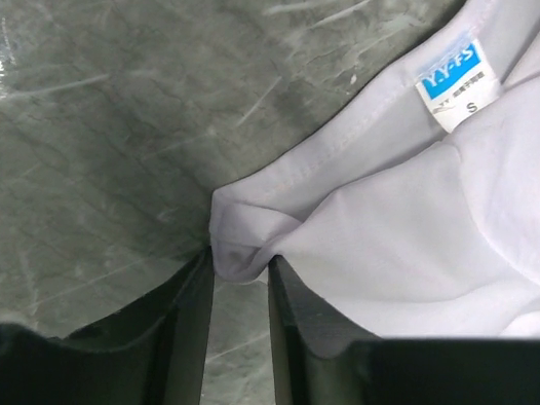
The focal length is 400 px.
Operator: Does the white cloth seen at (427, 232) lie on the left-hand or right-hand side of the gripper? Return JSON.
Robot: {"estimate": "right"}
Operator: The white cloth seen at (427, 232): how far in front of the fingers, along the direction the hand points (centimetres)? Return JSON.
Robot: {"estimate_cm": 3.6}
